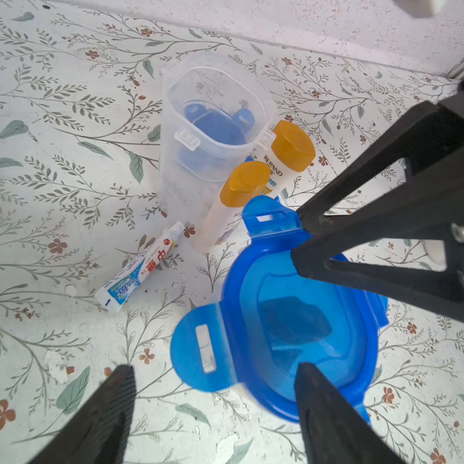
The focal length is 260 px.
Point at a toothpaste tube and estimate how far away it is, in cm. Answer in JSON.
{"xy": [120, 287], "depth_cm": 23.1}
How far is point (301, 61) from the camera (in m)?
0.449
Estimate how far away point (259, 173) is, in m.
0.190
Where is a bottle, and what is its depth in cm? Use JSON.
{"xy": [246, 182], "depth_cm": 18.6}
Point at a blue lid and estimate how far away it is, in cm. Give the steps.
Position in the image: (285, 319)
Edges: (223, 288), (373, 373)
Apparent size = sqrt((373 - 223)^2 + (373 - 288)^2) = 172 px
True size ≈ 8.4 cm
Depth = focal length * true size / apparent size = 260 * 8.4 / 172 = 12.7 cm
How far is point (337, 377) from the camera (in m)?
0.125
